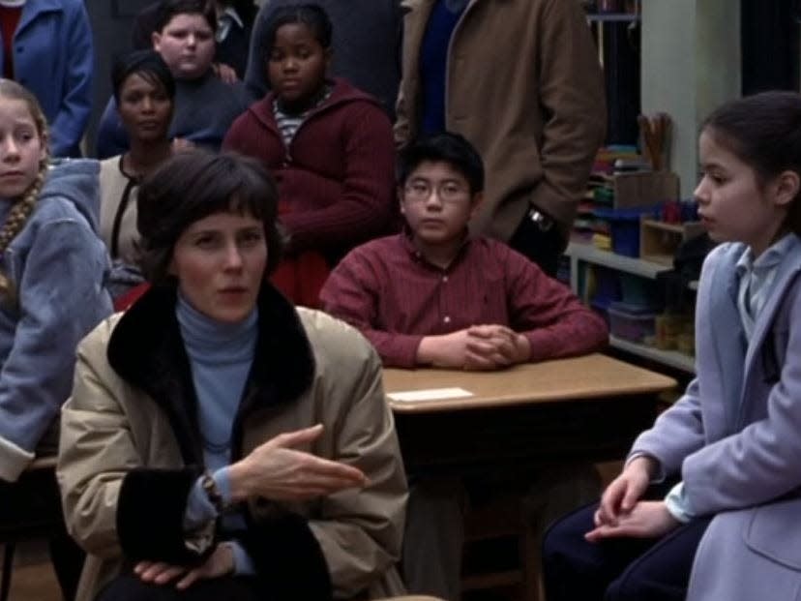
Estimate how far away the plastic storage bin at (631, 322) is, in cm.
982.2
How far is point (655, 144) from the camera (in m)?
9.65
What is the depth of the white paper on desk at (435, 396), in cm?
550.4
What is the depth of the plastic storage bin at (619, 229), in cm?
976.6
